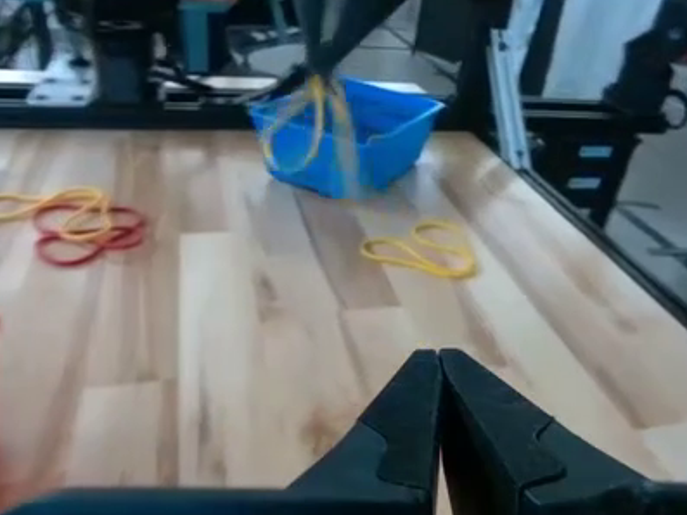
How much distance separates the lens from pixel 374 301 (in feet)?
1.155

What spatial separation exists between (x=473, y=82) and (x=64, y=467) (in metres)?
0.531

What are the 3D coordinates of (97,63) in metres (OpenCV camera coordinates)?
(-0.225, -0.179, 0.542)

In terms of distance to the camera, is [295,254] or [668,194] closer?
[295,254]

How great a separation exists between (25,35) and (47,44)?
22.7 cm

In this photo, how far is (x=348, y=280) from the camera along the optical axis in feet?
1.216

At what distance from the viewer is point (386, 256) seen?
15.72 inches

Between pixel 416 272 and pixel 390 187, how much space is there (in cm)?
13.3

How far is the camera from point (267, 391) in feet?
0.929

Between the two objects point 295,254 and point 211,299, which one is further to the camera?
point 295,254

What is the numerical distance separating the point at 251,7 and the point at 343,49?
2255 mm

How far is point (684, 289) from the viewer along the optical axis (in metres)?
1.940

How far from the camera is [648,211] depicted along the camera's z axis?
2.461 metres

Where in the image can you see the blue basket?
[372,123]

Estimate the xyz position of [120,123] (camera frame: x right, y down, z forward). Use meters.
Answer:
(-0.210, -0.127, 0.554)

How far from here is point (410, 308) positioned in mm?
349

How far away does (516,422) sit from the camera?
2.79 inches
